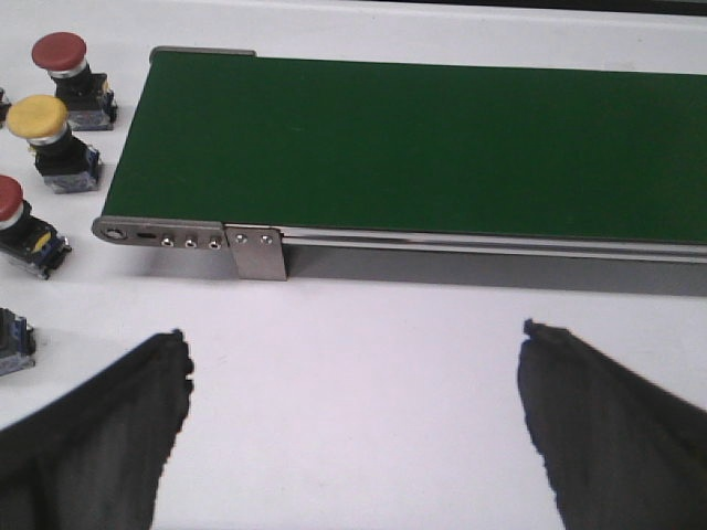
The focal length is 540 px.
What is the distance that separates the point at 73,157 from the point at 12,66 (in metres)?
0.17

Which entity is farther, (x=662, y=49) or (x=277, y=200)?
(x=662, y=49)

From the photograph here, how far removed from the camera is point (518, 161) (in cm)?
36.5

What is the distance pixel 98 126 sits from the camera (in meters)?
0.45

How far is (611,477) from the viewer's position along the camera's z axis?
3.25 inches

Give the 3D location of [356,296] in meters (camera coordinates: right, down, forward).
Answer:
(0.001, 0.039, 0.388)

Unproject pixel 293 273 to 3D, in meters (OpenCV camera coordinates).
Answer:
(-0.045, 0.022, 0.396)

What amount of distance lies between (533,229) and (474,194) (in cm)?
4.2

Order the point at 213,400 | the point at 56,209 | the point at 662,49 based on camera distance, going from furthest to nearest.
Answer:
the point at 662,49 > the point at 56,209 > the point at 213,400

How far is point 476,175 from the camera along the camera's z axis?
0.36m

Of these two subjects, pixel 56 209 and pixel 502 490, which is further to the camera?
pixel 56 209

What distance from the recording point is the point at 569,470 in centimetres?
9.7

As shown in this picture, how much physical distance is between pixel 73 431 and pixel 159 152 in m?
0.32

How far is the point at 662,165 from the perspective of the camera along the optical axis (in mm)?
364

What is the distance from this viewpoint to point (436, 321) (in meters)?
0.38

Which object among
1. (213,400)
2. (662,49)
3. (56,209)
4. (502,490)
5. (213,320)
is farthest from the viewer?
(662,49)

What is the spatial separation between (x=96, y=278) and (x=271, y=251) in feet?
0.45

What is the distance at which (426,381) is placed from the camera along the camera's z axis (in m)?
0.36

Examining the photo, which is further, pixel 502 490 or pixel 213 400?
pixel 213 400

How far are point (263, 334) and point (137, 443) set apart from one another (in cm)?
28.6

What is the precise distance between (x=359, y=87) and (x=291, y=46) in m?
0.15

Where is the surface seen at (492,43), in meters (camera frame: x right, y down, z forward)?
(0.132, -0.191, 0.526)

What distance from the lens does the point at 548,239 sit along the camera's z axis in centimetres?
33.9
